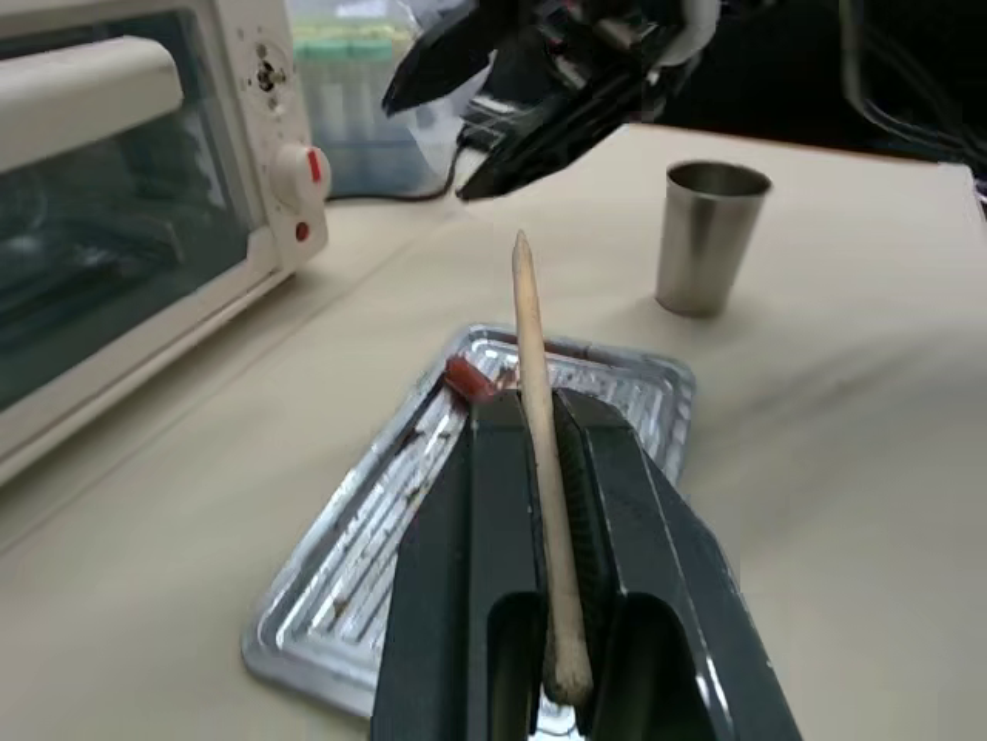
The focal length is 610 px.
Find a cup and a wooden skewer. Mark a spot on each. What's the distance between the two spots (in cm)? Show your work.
Cup: at (714, 199), depth ≈ 34.3 cm
Wooden skewer: at (566, 659), depth ≈ 6.4 cm
Offset in the image plane ≈ 17.7 cm
Depth offset = 34.3 - 6.4 = 27.9 cm
Straight-line distance = √(offset in the image plane² + depth offset²) = √(17.7² + 27.9²) = 33.0 cm
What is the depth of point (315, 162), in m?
0.37
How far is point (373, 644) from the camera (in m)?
0.22
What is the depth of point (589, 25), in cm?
23.5
